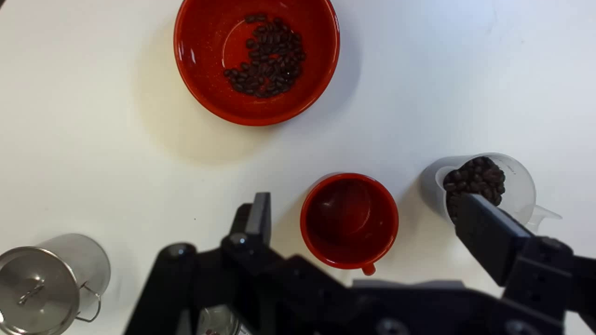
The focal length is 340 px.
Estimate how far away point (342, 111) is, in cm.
39.2
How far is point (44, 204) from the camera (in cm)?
41.1
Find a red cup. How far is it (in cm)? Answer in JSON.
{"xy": [348, 215], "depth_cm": 39.7}
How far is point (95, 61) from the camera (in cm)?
39.5
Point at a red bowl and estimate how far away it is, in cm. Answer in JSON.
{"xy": [212, 30], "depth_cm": 36.7}
